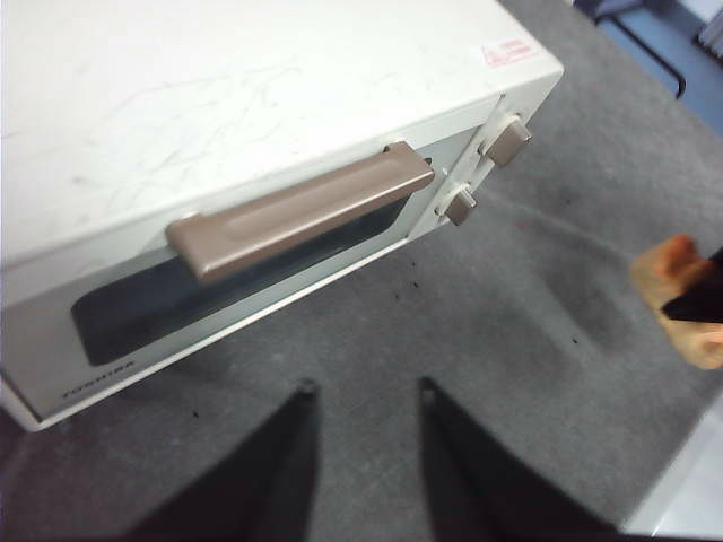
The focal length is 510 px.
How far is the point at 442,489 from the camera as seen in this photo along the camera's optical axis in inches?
3.65

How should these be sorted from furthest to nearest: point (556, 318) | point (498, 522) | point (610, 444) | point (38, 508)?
point (556, 318)
point (610, 444)
point (38, 508)
point (498, 522)

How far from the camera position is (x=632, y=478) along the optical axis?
43.9cm

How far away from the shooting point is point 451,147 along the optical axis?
33.5 centimetres

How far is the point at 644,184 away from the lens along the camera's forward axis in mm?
669

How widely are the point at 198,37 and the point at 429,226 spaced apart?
0.859 feet

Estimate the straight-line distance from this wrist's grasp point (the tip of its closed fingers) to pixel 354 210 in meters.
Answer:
0.134

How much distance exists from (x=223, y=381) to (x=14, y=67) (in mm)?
236

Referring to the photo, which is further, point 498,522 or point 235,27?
point 235,27

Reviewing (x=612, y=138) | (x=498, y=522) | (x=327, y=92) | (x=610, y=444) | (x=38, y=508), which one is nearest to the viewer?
(x=498, y=522)

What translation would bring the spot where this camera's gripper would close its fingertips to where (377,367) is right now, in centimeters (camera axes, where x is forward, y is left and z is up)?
(29.4, -0.5, -4.9)

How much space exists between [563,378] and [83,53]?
0.434 meters

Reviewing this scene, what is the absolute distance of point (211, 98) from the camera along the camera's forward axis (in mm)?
233

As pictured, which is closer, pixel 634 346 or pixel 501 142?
pixel 501 142

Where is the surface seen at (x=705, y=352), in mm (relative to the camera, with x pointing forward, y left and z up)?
(370, -241, -58)

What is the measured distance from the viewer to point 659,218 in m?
0.641

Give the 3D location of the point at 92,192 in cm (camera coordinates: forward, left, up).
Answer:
(19.1, 10.3, 2.9)

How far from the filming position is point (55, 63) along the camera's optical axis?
21.7cm

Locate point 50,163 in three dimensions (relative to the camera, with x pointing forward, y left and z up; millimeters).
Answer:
(192, 119, 41)

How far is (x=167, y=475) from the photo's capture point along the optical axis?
334 mm

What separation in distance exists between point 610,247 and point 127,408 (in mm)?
511

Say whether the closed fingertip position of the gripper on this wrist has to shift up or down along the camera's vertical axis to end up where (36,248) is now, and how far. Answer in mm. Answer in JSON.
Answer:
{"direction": "up", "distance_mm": 37}

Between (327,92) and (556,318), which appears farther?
(556,318)

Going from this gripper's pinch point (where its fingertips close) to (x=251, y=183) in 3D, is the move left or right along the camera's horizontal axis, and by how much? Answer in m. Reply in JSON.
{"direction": "left", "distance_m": 0.052}

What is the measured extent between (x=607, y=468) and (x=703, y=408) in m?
0.145

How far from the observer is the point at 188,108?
0.739 feet

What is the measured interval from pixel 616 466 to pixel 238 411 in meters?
0.319
